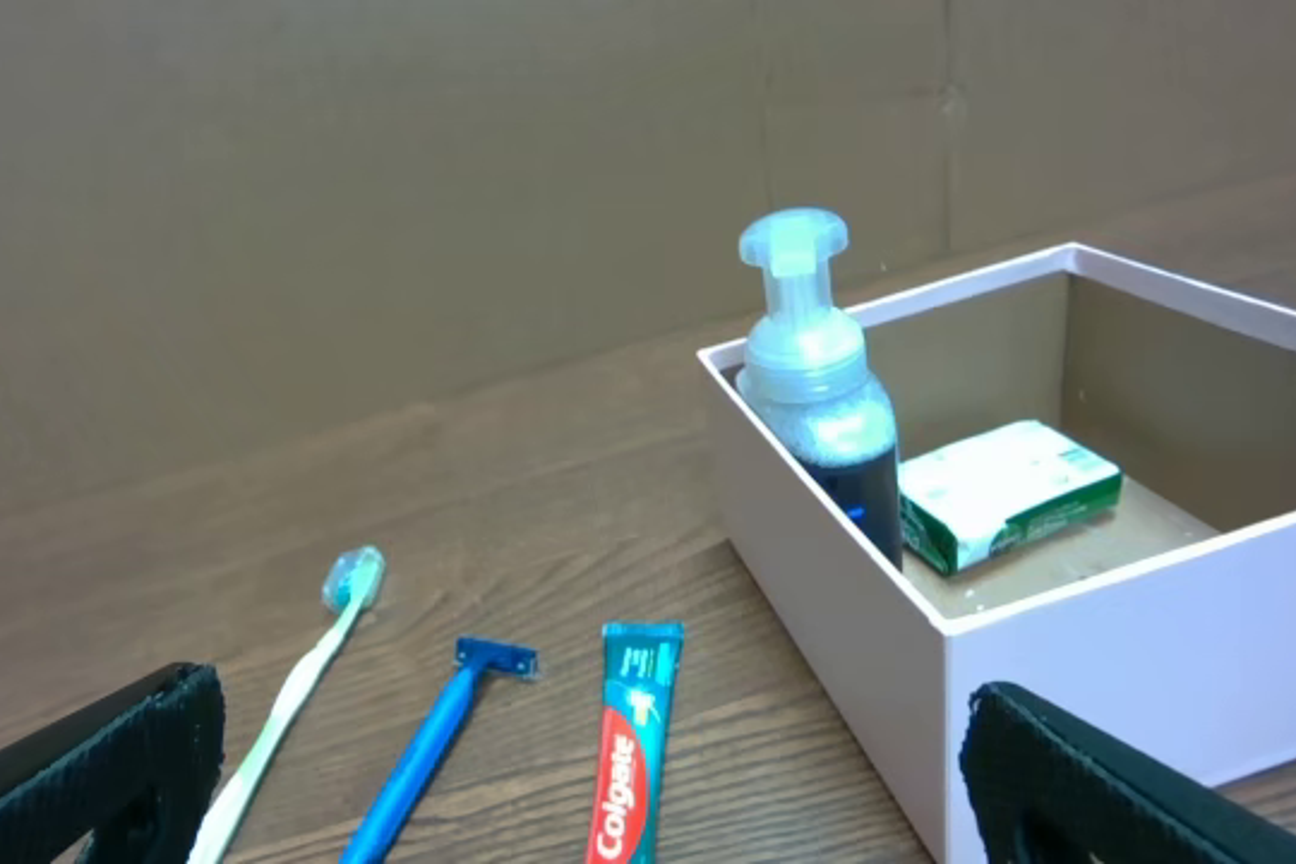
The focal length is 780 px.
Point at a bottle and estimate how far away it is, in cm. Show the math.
Position in the image: (814, 394)
Edge pixels: (753, 410), (874, 379)
Apparent size = sqrt((874 - 753)^2 + (410 - 379)^2) = 125 px
Actual size ≈ 4.3 cm
Depth = focal length * actual size / apparent size = 780 * 4.3 / 125 = 26.8 cm
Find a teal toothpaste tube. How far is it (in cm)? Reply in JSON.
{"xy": [644, 646], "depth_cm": 33.1}
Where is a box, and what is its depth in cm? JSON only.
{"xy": [1167, 615], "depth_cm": 19.3}
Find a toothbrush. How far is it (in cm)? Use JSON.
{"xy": [351, 586], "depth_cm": 41.0}
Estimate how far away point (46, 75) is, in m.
0.472
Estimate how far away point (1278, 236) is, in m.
0.542
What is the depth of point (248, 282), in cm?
54.9
